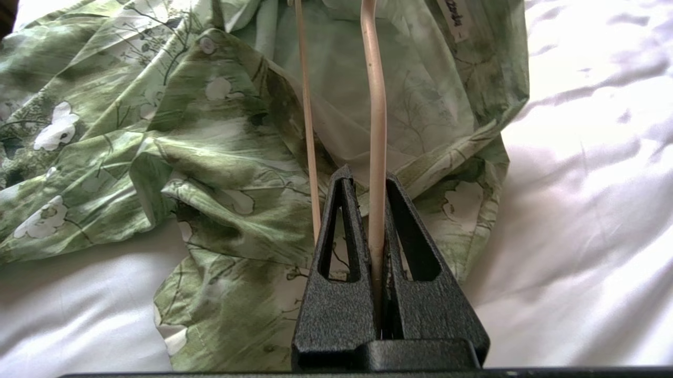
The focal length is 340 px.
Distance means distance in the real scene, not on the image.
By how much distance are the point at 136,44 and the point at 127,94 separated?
0.056m

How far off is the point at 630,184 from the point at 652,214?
0.082 ft

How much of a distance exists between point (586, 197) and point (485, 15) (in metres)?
0.153

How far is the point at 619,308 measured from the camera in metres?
0.218

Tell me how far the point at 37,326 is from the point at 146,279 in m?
0.094

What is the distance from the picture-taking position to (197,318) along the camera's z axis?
0.215 meters

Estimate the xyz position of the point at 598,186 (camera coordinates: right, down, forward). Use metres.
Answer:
(0.197, -0.003, 0.251)

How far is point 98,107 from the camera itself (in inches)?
12.72

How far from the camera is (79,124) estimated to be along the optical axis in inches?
12.55

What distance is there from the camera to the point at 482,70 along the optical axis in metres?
0.234

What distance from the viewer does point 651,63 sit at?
287 millimetres

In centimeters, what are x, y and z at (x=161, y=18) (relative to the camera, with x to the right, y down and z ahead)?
(-17.6, -17.2, 33.3)

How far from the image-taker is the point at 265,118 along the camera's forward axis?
29.5 cm

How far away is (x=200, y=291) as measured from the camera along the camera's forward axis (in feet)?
0.717

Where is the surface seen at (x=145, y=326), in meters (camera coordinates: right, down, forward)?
(-0.145, 0.103, 0.253)

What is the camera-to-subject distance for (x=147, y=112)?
0.322 metres

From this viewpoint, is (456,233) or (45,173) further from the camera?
(45,173)

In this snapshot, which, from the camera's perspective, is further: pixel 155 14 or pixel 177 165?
pixel 155 14

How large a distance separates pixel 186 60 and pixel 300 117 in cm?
11.7

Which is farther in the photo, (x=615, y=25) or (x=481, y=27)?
(x=615, y=25)

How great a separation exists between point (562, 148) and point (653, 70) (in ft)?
0.378
